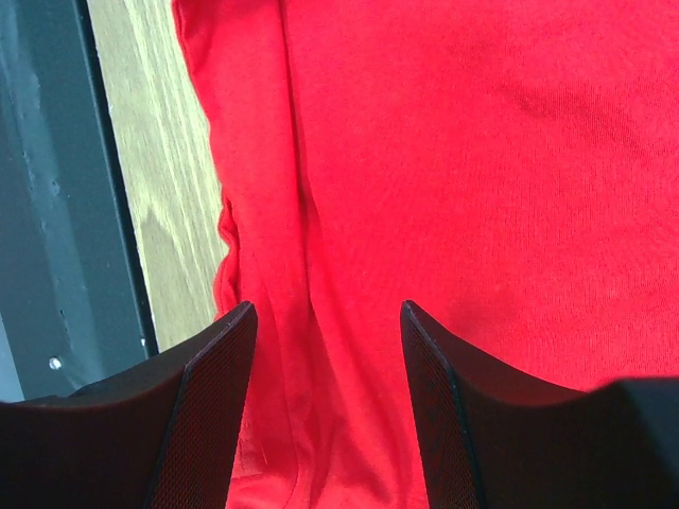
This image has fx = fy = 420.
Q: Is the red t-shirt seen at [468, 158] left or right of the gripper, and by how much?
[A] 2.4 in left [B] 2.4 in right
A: [B]
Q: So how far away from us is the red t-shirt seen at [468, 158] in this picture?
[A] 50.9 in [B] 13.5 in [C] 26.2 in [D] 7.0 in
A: [D]
